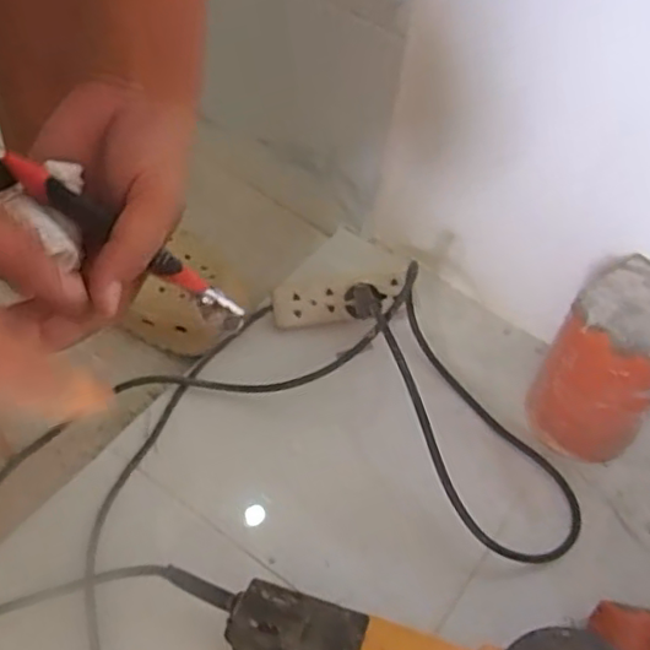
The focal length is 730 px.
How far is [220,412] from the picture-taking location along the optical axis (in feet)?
2.199

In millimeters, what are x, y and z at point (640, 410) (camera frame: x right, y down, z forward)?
(269, 73, 618)

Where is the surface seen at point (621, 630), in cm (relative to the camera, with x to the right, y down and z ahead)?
(22.0, 22.8, 52.7)

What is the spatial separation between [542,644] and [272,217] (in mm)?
586

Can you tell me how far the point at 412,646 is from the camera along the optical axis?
492 millimetres

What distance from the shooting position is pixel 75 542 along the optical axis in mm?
587

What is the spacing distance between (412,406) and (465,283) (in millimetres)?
234

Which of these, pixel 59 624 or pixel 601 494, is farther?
pixel 601 494

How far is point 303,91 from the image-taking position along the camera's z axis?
0.794m

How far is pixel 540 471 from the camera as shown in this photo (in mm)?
662

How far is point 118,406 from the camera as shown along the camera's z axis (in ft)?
2.282

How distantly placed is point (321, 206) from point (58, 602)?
0.518 metres

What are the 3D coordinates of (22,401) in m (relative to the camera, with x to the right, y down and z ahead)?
(-0.291, 0.074, 0.690)

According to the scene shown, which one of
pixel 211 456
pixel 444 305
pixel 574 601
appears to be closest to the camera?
pixel 574 601

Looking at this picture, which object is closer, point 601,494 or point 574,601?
point 574,601

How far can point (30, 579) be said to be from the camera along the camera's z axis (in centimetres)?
57.1

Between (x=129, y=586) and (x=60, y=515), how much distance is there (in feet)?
0.324

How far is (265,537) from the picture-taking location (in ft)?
1.979

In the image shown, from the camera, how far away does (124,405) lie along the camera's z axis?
2.285ft

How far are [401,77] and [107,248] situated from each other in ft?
1.463

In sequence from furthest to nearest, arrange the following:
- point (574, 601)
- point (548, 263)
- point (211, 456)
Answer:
point (548, 263) > point (211, 456) > point (574, 601)

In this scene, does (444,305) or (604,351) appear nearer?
(604,351)

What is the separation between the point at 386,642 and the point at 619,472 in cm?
30.9
